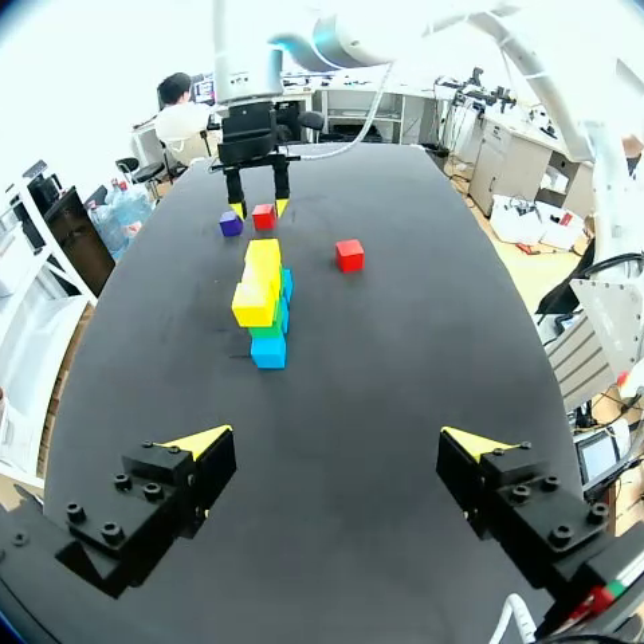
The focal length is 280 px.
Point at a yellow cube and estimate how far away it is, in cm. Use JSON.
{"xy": [251, 302], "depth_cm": 23.8}
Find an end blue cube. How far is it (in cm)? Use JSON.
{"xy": [266, 349], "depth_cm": 27.6}
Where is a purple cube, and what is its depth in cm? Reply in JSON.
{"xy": [231, 222], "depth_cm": 41.1}
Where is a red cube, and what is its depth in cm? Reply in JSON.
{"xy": [350, 251], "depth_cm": 36.0}
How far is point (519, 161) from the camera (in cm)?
136.9
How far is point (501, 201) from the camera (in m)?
1.593
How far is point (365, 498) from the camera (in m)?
0.220
